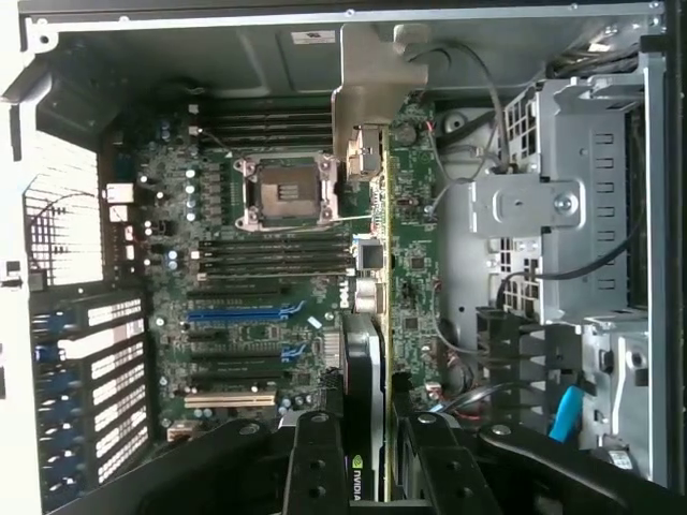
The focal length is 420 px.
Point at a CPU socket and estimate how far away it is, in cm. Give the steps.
Position in the image: (287, 187)
Edges: (244, 193), (334, 191)
Size in the image = sqrt((334 - 244)^2 + (193 - 191)^2) = 90 px
Real size: about 8.6 cm
Distance = focal length * real size / size in the image = 420 * 8.6 / 90 = 40.1 cm
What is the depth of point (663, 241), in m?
0.264
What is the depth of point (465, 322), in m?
0.426
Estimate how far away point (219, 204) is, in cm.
40.5
